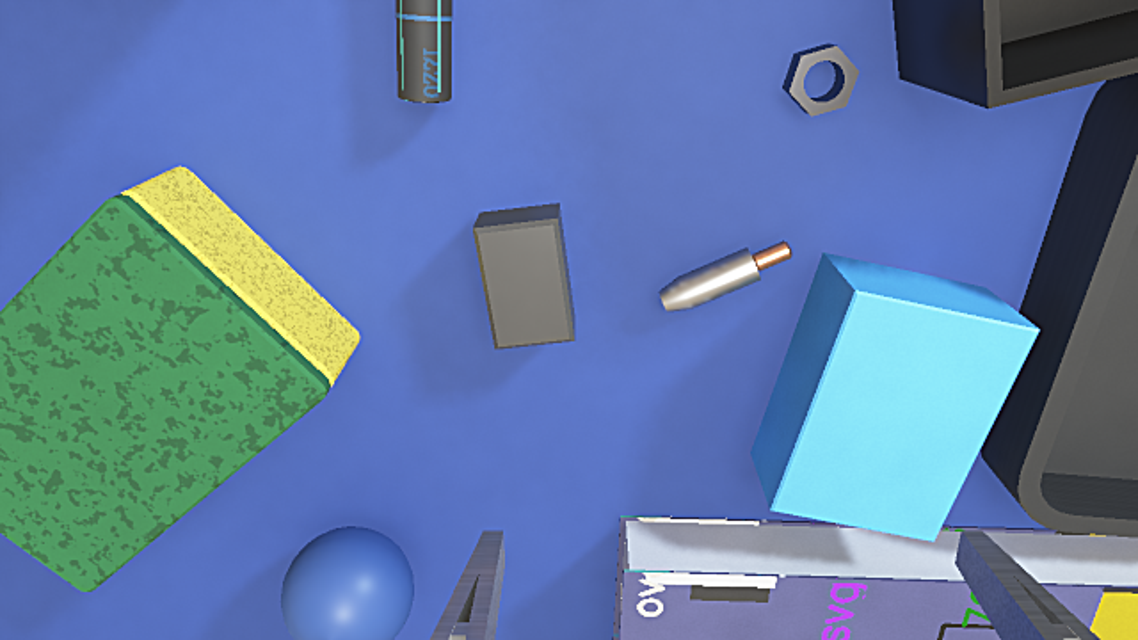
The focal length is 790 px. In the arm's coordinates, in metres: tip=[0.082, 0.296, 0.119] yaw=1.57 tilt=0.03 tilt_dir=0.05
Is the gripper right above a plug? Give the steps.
Plug: at (721, 278)
Going straight down, the gripper lands at: (669, 304)
Gap right in the image ≈ 0.015 m
Gap up in the image ≈ 0.009 m
Image right, in the arm's axes = (cos(yaw), sin(yaw)) = (cos(1.57), sin(1.57)) = (0.001, 1.000)
Image up, in the arm's axes = (-sin(yaw), cos(yaw)) = (-1.000, 0.001)
Move = gap right × image right + gap up × image up = 0.015 × (0.001, 1.000) + 0.009 × (-1.000, 0.001) = (-0.009, 0.015) m
Goal = tip + move = (0.082, 0.296) + (-0.009, 0.015) = (0.073, 0.311) m
Length of the move = √((-0.009)² + 0.015²) = 0.017 m
Lined up (within 0.02 m)? 0.017 < 0.02, so yes
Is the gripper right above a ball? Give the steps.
Ball: at (347, 587)
Going straight down, the gripper lands at: (669, 304)
Gap right in the image ≈ -0.099 m
Gap up in the image ≈ -0.083 m
Image right, in the arm's axes = (cos(yaw), sin(yaw)) = (cos(1.57), sin(1.57)) = (0.001, 1.000)
Image up, in the arm's axes = (-sin(yaw), cos(yaw)) = (-1.000, 0.001)
Move = gap right × image right + gap up × image up = -0.099 × (0.001, 1.000) + (-0.083) × (-1.000, 0.001) = (0.083, -0.099) m
Goal = tip + move = (0.082, 0.296) + (0.083, -0.099) = (0.165, 0.197) m
Length of the move = √(0.083² + (-0.099)²) = 0.129 m
Lined up (within 0.02 m)? 0.129 ≥ 0.02, so no
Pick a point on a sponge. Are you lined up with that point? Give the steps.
Sponge: at (150, 374)
Going straight down, the gripper lands at: (669, 304)
Gap right in the image ≈ -0.142 m
Gap up in the image ≈ -0.007 m
Image right, in the arm's axes = (cos(yaw), sin(yaw)) = (cos(1.57), sin(1.57)) = (0.001, 1.000)
Image up, in the arm's axes = (-sin(yaw), cos(yaw)) = (-1.000, 0.001)
Move = gap right × image right + gap up × image up = -0.142 × (0.001, 1.000) + (-0.007) × (-1.000, 0.001) = (0.007, -0.142) m
Goal = tip + move = (0.082, 0.296) + (0.007, -0.142) = (0.089, 0.154) m
Length of the move = √(0.007² + (-0.142)²) = 0.142 m
Lined up (within 0.02 m)? 0.142 ≥ 0.02, so no
